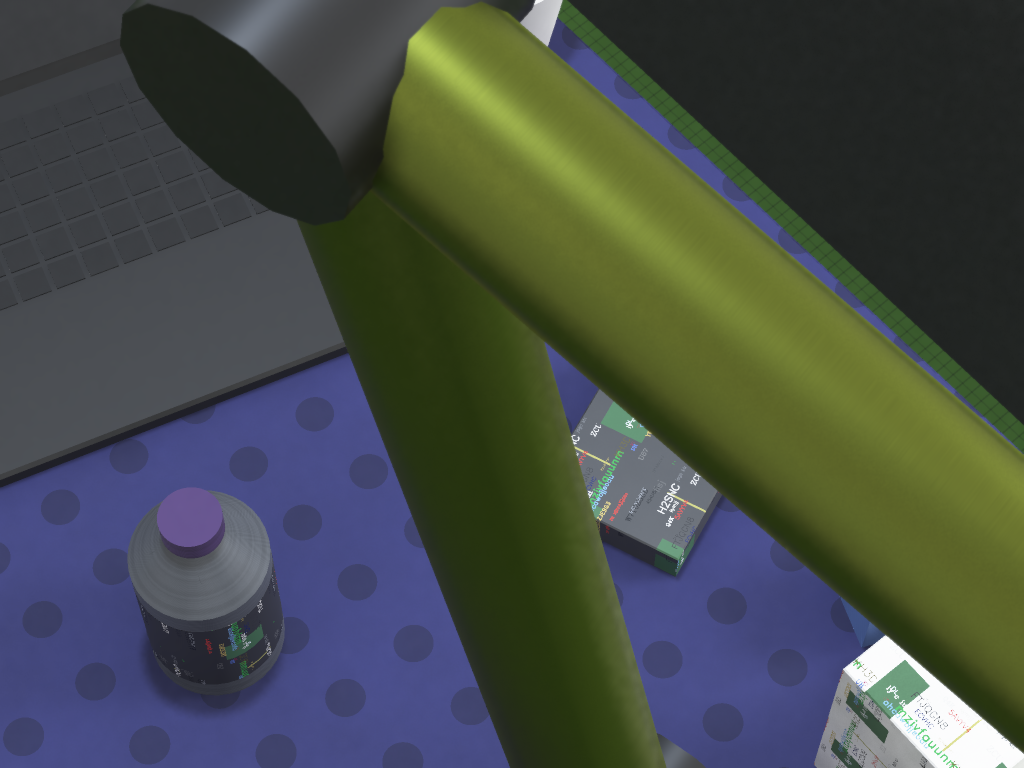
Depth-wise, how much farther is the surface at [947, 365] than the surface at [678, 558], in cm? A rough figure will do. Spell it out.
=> Eighty-four centimetres.
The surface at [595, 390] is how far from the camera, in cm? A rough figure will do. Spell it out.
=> One hundred forty-one centimetres.
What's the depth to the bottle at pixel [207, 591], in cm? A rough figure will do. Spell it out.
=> One hundred twenty-four centimetres.
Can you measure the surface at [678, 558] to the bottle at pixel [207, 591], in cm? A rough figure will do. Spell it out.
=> Twenty-five centimetres.
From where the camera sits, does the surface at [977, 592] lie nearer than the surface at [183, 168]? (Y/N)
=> Y.
